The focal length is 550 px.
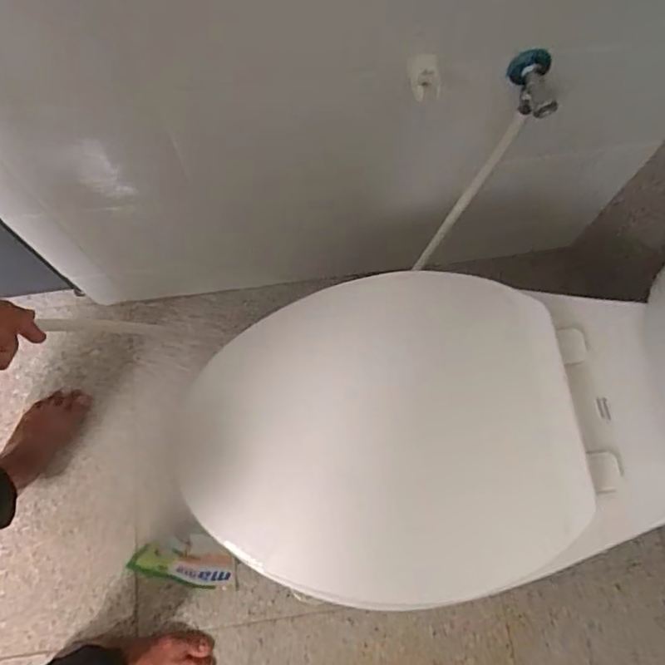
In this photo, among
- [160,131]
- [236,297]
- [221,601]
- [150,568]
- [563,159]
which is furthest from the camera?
[236,297]

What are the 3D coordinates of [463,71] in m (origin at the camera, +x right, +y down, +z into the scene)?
(0.153, -0.305, 0.648)

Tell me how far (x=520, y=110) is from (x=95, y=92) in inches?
18.84

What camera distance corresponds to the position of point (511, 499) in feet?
1.87

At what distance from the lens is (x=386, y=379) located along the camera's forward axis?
2.071ft

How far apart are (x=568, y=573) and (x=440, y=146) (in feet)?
2.44

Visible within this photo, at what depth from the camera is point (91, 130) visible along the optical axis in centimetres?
65.0

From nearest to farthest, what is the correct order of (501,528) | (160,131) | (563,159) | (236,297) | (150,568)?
(501,528) → (160,131) → (150,568) → (563,159) → (236,297)

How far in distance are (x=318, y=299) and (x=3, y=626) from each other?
0.80m

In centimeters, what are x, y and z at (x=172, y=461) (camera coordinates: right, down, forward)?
(-28.7, 23.2, 99.2)

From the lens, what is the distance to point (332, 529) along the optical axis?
1.913ft

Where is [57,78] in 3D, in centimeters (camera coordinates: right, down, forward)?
(-28.0, -25.9, 56.4)

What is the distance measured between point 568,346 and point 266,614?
66.2 centimetres

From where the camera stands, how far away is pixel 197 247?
0.92 metres

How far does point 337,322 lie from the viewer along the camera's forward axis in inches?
25.10

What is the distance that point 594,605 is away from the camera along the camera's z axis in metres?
0.93

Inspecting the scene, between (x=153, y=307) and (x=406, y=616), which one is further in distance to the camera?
(x=153, y=307)

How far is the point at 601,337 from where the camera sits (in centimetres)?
65.8

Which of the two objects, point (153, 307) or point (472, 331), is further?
point (153, 307)

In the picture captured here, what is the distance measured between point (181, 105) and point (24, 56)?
0.15 m

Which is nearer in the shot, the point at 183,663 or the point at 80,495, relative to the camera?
the point at 183,663

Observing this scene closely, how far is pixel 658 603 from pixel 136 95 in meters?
1.05

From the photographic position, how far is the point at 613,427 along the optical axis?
2.078 ft
